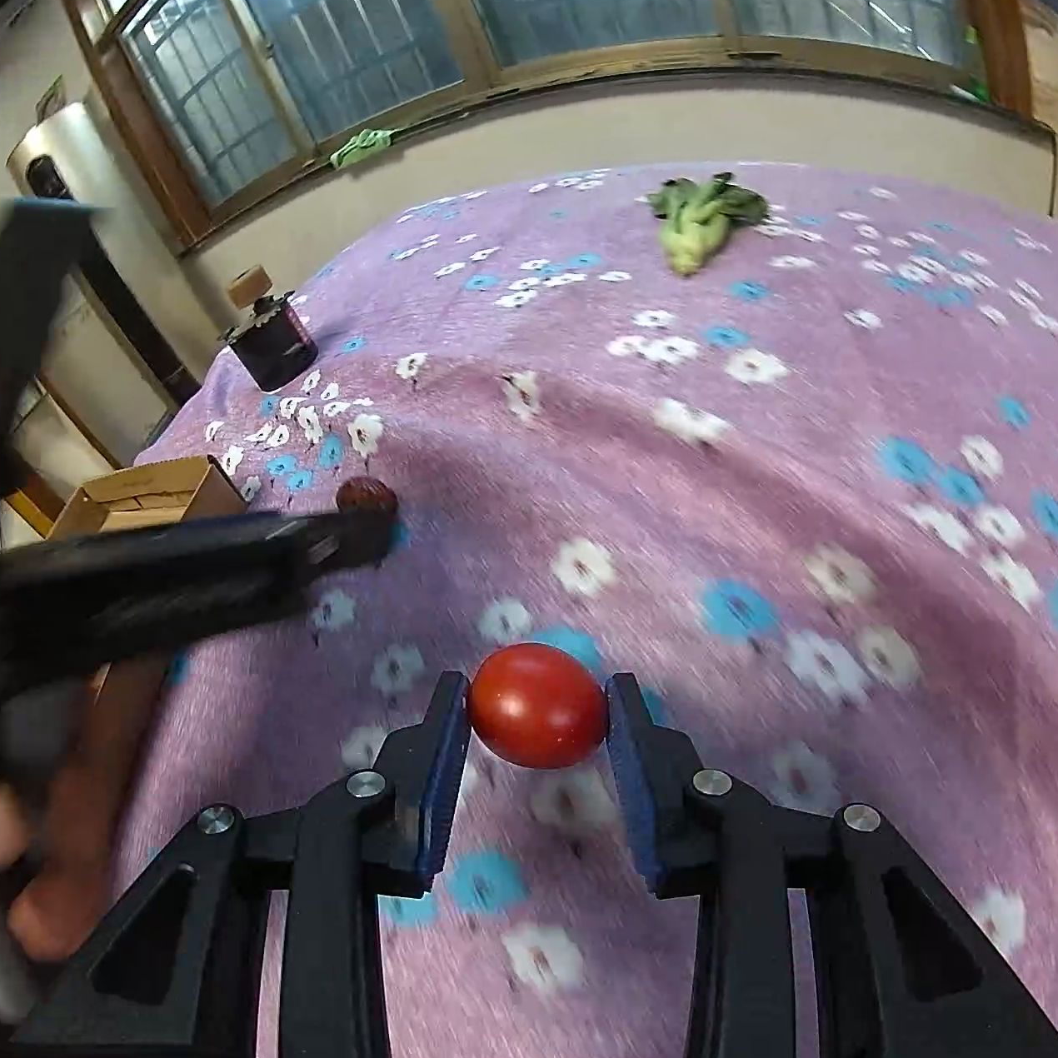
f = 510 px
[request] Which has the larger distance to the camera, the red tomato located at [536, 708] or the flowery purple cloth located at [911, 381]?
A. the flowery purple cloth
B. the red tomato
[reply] A
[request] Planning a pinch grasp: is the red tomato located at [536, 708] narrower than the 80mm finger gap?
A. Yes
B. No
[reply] A
